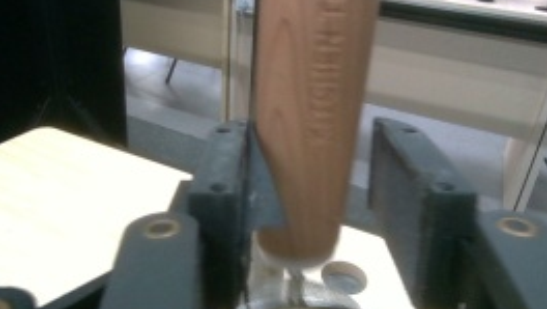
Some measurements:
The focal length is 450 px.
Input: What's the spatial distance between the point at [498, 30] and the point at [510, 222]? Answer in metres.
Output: Around 1.25 metres
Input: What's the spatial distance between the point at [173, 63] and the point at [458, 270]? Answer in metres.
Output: Around 2.71 metres
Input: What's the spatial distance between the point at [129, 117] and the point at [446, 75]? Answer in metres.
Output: Around 1.39 metres
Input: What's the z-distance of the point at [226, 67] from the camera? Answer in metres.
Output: Around 1.70 metres
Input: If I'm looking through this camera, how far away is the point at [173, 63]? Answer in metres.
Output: Around 2.65 metres
